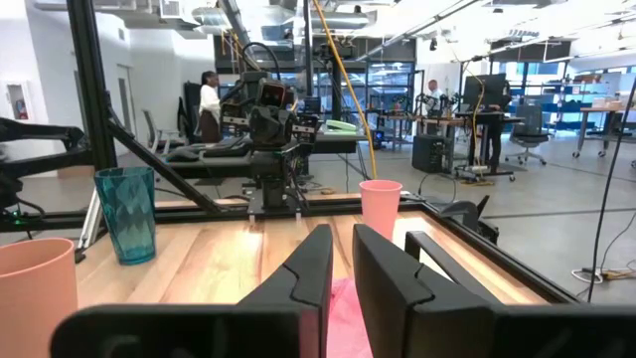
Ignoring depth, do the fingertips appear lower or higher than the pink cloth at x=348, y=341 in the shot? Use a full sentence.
In the shot, the fingertips appear higher than the pink cloth at x=348, y=341.
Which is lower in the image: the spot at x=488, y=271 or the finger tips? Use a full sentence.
The spot at x=488, y=271 is lower in the image.
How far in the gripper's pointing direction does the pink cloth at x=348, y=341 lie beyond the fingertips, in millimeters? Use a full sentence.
The forward distance from the fingertips along the gripper's axis to the pink cloth at x=348, y=341 is 179 millimeters.
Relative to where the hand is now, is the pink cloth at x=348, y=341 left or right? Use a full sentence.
The side of the gripper that the pink cloth at x=348, y=341 is on is the right.
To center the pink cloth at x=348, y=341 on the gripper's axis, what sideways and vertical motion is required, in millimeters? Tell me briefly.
Go 26 millimeters right and 239 millimeters down.
